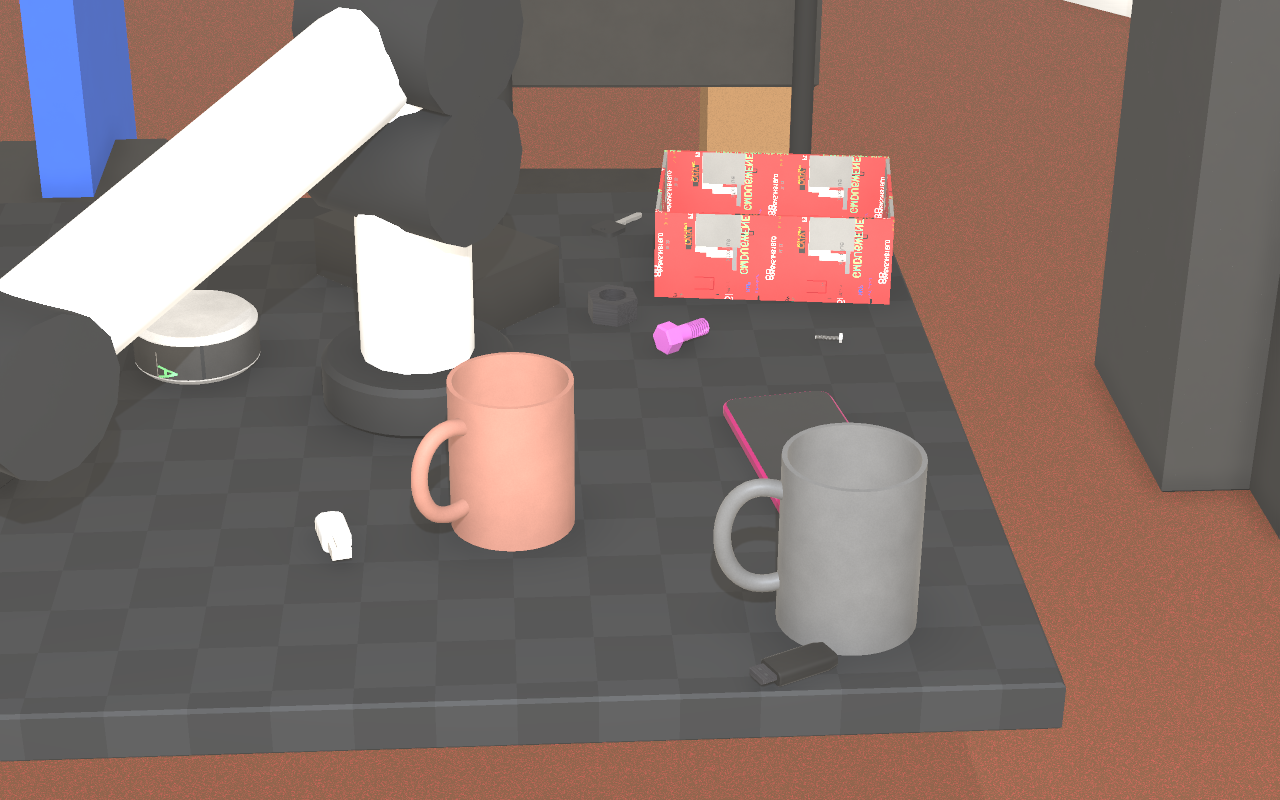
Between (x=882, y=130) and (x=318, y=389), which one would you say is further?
(x=882, y=130)

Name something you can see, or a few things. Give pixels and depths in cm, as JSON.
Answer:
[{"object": "can", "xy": [200, 339], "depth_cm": 156.9}]

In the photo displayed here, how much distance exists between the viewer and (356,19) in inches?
55.57

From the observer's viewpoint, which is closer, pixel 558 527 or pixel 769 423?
pixel 558 527

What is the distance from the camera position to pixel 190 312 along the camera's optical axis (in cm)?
160.4

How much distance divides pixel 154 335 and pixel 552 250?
0.289 meters

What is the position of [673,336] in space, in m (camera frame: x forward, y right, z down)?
(1.623, 0.023, -0.044)

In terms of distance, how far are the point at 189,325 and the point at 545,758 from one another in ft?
3.909

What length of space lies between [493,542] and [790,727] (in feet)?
0.739

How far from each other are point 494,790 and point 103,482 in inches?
48.20

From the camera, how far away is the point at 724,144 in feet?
12.991

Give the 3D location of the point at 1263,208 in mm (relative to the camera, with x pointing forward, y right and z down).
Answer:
(3037, 803, -247)

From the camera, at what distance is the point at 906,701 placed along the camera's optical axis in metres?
1.271

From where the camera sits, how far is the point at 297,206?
6.114 feet

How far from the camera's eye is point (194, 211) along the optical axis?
135.0 centimetres

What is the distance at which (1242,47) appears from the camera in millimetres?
2935

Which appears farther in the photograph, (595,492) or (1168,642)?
(1168,642)

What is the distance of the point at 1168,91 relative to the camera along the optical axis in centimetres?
314.3
